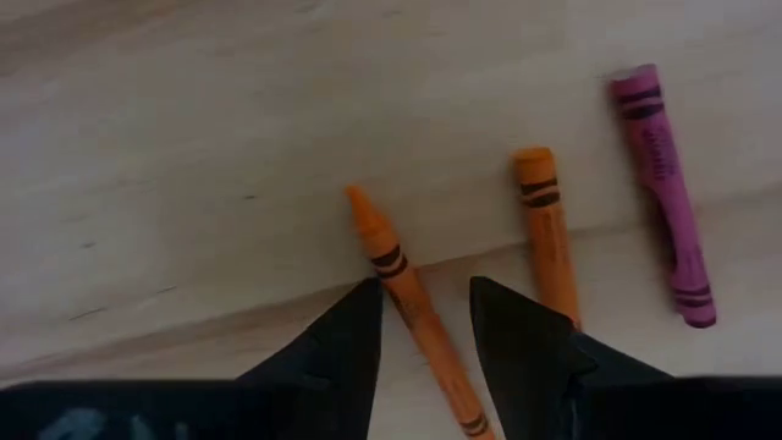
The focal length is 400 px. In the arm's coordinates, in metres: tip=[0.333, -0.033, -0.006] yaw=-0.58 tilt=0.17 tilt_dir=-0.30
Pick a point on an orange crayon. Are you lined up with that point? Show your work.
Orange crayon: at (397, 275)
Going straight down, the gripper lands at: (430, 292)
Error right in the picture ≈ -0.009 m
Error up in the picture ≈ 0.007 m
Picture right, in the arm's axes = (cos(yaw), sin(yaw)) = (cos(-0.58), sin(-0.58)) = (0.836, -0.548)
Picture up, in the arm's axes = (-sin(yaw), cos(yaw)) = (0.548, 0.836)
Move = error right · picture right + error up · picture up = -0.009 · (0.836, -0.548) + 0.007 · (0.548, 0.836) = (-0.004, 0.011) m
Goal = tip + move = (0.333, -0.033) + (-0.004, 0.011) = (0.329, -0.022) m
Length of the move = √((-0.004)² + 0.011²) = 0.012 m
Lined up (within 0.02 m)? 0.012 < 0.02, so yes
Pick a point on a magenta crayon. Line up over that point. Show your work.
Magenta crayon: at (662, 194)
Going straight down, the gripper lands at: (430, 292)
Error right in the picture ≈ 0.060 m
Error up in the picture ≈ 0.027 m
Picture right, in the arm's axes = (cos(yaw), sin(yaw)) = (cos(-0.58), sin(-0.58)) = (0.836, -0.548)
Picture up, in the arm's axes = (-sin(yaw), cos(yaw)) = (0.548, 0.836)
Move = error right · picture right + error up · picture up = 0.060 · (0.836, -0.548) + 0.027 · (0.548, 0.836) = (0.065, -0.010) m
Goal = tip + move = (0.333, -0.033) + (0.065, -0.010) = (0.398, -0.043) m
Length of the move = √(0.065² + (-0.010)²) = 0.066 m
Lined up before moving (within 0.02 m)? 0.066 ≥ 0.02, so no
